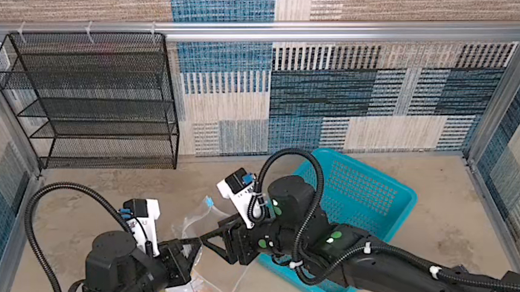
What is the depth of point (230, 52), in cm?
102.9
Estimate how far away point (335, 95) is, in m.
1.13
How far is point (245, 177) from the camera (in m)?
0.73
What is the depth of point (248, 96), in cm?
112.2
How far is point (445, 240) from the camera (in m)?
1.06
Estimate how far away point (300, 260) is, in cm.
65.5
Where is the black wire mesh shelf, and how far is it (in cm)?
(83, 100), 112.2 cm
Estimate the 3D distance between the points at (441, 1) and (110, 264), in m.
0.84
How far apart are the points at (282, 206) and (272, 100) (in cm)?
53.8
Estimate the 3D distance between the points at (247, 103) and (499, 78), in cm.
60.3
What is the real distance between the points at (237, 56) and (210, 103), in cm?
14.8
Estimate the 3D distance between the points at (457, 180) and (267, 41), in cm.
60.1
